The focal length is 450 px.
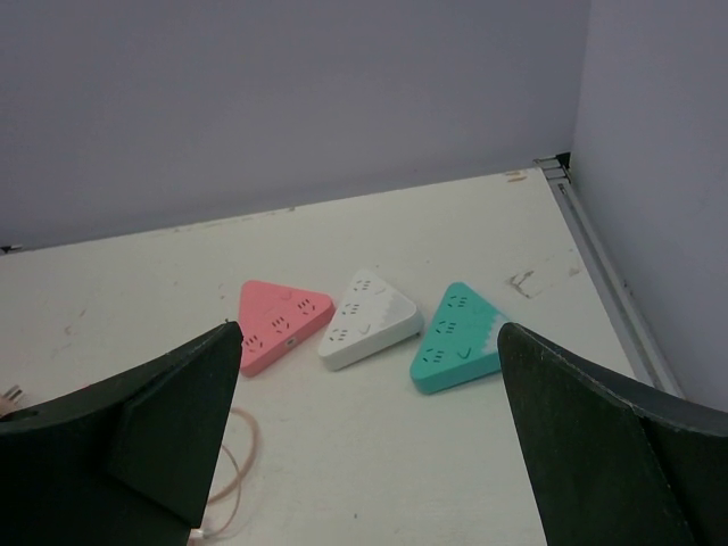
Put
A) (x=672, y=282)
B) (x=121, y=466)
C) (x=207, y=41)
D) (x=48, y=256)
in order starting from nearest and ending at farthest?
1. (x=121, y=466)
2. (x=672, y=282)
3. (x=207, y=41)
4. (x=48, y=256)

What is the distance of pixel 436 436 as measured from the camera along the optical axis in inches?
18.78

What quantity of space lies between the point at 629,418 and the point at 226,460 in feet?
1.686

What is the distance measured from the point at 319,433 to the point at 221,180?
0.529m

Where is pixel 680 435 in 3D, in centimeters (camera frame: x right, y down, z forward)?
(4.3, 2.2, 6.1)

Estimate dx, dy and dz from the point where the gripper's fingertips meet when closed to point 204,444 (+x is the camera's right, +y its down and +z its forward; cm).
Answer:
(-4.3, 2.5, -3.2)

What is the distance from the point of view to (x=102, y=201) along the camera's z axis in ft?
2.838

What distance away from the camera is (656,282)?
0.521m

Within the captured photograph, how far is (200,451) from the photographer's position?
0.378ft

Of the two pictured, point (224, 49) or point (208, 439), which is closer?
point (208, 439)

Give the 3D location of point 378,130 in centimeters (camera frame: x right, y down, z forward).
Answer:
(0.8, -25.2, 75.1)

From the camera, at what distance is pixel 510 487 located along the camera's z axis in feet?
1.405

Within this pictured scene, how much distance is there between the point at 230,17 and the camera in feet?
2.051

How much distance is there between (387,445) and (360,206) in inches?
17.04

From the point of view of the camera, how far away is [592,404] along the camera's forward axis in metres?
0.086

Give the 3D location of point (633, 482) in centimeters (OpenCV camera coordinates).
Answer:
(4.3, 3.3, 7.3)

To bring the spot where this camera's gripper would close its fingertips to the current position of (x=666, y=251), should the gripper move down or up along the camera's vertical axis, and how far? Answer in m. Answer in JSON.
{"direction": "up", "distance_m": 0.049}

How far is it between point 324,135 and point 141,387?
0.721 metres

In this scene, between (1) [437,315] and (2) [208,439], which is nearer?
(2) [208,439]

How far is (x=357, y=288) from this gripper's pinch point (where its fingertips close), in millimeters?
456

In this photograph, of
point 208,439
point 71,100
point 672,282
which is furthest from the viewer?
point 71,100

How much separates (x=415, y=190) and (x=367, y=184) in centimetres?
9.9

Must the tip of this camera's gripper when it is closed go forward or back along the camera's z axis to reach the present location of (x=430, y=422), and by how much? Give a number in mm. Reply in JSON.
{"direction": "forward", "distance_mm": 340}

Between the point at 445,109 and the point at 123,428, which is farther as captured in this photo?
the point at 445,109

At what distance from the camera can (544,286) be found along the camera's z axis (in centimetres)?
58.5

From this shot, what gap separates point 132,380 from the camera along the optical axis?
9.4 cm

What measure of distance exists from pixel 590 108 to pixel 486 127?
16.0 cm
